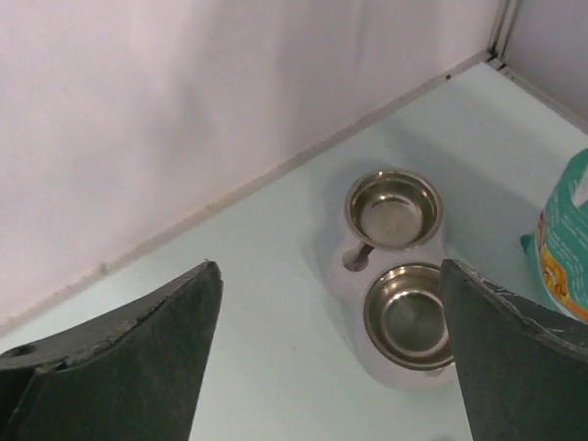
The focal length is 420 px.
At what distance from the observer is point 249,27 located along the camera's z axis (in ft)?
1.665

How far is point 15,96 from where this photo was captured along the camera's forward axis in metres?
0.431

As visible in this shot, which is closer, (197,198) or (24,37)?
(24,37)

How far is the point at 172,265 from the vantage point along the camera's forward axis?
63.5cm

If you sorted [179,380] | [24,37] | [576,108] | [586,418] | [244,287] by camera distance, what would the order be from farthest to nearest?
[576,108] > [244,287] > [24,37] > [179,380] > [586,418]

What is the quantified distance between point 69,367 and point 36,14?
430mm

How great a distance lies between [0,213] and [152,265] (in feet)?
0.646

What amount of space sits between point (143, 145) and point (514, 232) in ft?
1.697

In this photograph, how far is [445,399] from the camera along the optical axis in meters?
0.483

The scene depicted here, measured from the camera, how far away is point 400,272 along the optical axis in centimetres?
52.4

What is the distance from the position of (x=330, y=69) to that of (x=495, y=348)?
0.588m

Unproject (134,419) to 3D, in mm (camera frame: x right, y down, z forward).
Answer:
(-33, 41, 90)

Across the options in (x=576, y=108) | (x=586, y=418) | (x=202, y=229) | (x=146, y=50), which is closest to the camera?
(x=586, y=418)

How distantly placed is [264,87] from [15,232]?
1.173 feet

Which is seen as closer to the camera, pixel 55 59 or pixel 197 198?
pixel 55 59

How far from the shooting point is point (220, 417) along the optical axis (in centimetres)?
51.3

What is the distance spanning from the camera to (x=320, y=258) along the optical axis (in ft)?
1.982

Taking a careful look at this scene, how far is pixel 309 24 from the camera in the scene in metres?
0.547

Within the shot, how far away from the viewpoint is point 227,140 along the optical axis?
614 mm

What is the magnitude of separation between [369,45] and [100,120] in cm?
39.1

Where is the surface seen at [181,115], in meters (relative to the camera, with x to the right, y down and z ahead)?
(-0.140, -0.132, 0.543)

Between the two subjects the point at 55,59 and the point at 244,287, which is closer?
the point at 55,59

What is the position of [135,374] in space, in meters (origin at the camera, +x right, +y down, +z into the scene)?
(-0.033, 0.032, 0.091)
